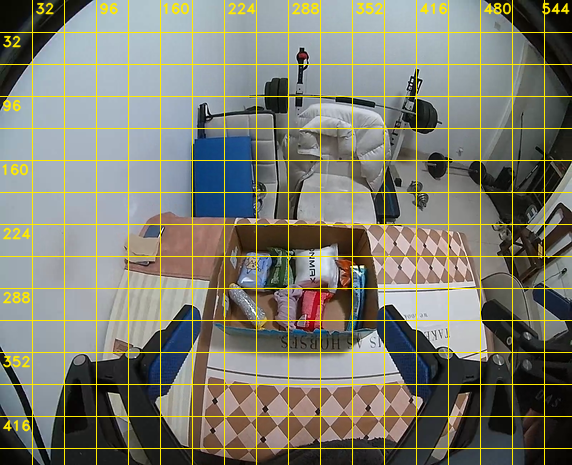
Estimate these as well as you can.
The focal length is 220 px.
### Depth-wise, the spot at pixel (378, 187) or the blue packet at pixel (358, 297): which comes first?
The blue packet at pixel (358, 297)

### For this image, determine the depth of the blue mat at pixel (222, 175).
99.1 centimeters

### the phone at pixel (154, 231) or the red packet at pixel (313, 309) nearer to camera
The red packet

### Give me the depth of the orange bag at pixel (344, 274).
51.6 centimeters

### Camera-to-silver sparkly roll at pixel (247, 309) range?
46.9 centimeters

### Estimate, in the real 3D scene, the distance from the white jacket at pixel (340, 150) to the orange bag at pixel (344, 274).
86.0 centimeters

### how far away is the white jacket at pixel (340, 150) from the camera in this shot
112.4 centimeters

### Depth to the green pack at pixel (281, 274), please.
52.5 centimeters

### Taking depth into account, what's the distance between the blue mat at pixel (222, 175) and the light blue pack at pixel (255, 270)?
64.9 centimeters

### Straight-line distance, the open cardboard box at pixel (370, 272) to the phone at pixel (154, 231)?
67.8 centimeters

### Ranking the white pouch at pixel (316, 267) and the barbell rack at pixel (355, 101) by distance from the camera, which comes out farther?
The barbell rack

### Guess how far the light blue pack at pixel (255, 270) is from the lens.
53.0 centimeters

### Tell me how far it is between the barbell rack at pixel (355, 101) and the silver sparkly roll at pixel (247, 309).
176.2 centimeters

